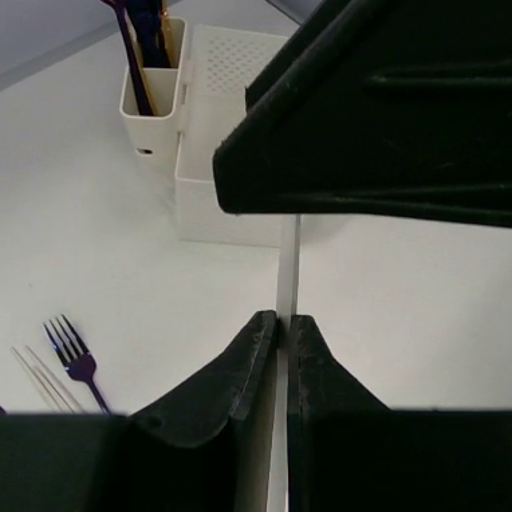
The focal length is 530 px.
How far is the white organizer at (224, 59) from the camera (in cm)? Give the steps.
True span: about 22.2 cm
Edge pixels: (198, 241), (205, 25)
Apparent span = sqrt((205 - 198)^2 + (241 - 25)^2) = 216 px
Depth = focal length * true span / apparent span = 530 * 22.2 / 216 = 54.5 cm
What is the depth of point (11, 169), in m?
0.525
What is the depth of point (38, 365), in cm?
44.3
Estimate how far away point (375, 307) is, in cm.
53.1
